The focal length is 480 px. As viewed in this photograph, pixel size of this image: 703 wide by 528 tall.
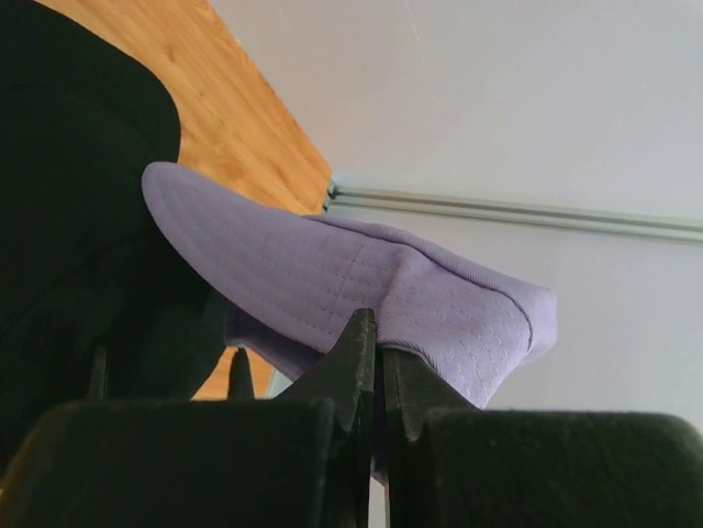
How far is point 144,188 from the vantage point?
0.817ft

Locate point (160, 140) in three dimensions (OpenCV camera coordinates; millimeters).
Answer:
(-116, -75, 297)

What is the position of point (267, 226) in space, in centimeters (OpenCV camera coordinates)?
(-3.5, -1.6, 20.2)

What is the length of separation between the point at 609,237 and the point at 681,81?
1.110 feet

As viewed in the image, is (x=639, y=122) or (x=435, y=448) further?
(x=639, y=122)

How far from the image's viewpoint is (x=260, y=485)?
0.104ft

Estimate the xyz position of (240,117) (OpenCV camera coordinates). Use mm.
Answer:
(-144, -191, 628)

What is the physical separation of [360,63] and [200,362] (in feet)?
1.460

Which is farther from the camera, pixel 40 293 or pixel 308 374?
pixel 40 293

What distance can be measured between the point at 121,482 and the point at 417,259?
136 millimetres

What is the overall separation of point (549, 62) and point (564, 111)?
8.5 centimetres

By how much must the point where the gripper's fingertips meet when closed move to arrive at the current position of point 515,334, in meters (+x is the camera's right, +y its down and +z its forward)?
(0.043, 0.002, -0.002)

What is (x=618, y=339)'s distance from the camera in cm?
70.7

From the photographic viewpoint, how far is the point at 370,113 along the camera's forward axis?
67.6 cm

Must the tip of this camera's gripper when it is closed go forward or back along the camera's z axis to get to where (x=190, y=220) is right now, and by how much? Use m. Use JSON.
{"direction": "forward", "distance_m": 0.074}

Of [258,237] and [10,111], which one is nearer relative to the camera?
[258,237]

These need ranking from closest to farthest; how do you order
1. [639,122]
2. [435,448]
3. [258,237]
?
[435,448] → [258,237] → [639,122]

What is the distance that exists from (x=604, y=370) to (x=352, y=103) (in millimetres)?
549

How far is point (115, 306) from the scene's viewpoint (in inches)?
9.06

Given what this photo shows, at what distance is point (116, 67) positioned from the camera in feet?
0.918

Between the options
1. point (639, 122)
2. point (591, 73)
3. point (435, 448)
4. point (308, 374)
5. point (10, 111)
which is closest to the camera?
point (435, 448)

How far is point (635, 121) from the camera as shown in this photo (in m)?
0.538

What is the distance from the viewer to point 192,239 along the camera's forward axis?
8.51 inches

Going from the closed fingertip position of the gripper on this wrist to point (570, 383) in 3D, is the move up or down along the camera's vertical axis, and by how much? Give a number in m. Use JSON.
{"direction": "down", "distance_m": 0.165}

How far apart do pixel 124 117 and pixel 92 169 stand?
50 mm

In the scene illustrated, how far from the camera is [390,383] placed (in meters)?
0.091

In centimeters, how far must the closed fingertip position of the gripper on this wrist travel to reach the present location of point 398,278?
1.7
